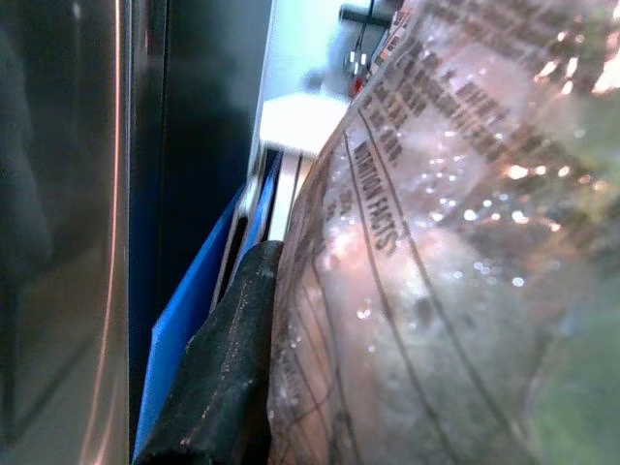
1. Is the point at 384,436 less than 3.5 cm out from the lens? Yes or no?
No
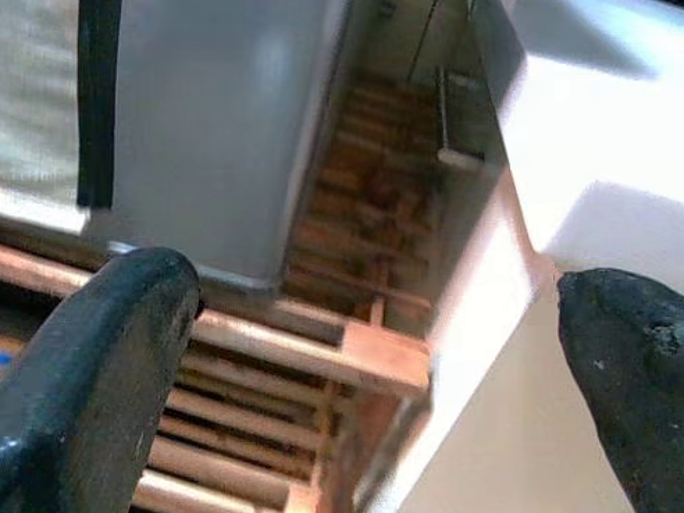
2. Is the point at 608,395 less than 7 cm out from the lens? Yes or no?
No
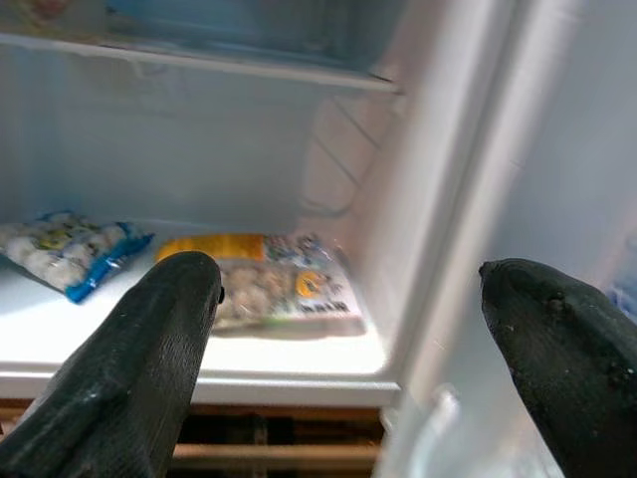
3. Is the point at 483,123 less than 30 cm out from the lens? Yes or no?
Yes
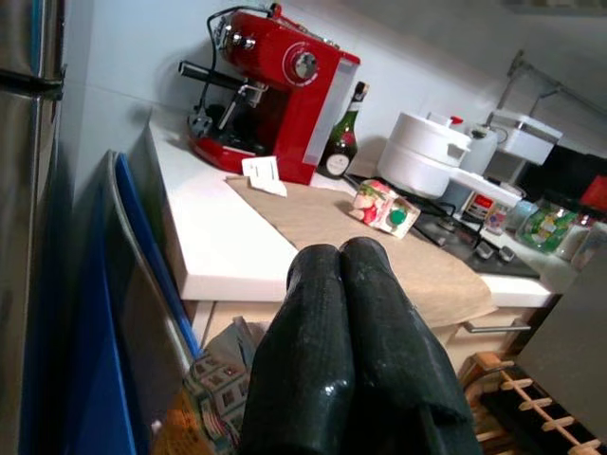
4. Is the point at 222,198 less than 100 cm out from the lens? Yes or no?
Yes
